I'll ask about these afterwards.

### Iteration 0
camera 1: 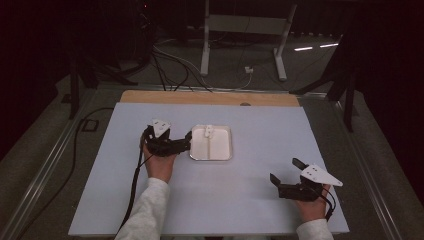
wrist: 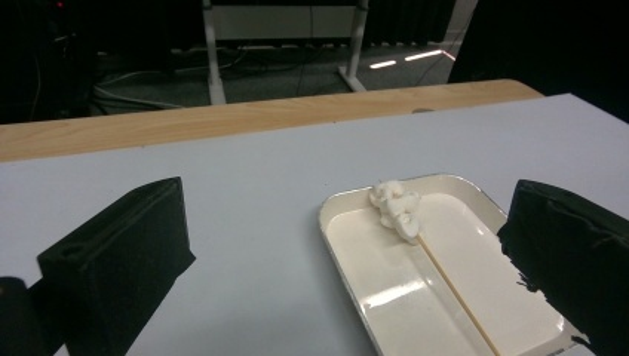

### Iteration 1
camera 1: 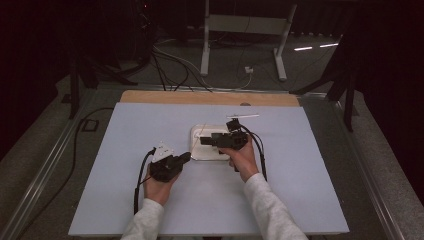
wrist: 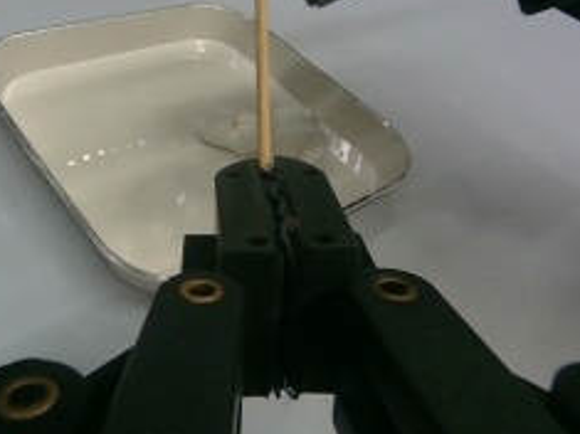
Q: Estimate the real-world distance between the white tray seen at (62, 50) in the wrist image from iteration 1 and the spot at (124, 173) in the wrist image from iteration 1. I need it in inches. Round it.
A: 3
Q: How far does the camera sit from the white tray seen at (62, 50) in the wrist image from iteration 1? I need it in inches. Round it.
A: 9
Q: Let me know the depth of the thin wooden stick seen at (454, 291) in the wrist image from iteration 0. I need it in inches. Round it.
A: 9
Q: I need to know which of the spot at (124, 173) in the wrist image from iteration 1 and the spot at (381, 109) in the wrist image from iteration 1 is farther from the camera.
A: spot at (381, 109) in the wrist image from iteration 1
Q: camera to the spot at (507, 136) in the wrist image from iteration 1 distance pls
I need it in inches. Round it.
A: 12
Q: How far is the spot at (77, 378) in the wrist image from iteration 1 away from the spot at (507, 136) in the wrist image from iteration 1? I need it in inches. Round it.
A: 12
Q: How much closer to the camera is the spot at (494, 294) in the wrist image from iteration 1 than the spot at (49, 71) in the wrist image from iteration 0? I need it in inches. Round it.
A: 36
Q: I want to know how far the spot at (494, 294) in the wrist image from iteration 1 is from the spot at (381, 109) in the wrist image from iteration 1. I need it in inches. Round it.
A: 5
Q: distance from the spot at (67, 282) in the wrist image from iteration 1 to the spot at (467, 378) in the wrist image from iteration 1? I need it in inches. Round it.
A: 6
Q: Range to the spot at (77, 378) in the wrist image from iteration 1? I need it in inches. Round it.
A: 2
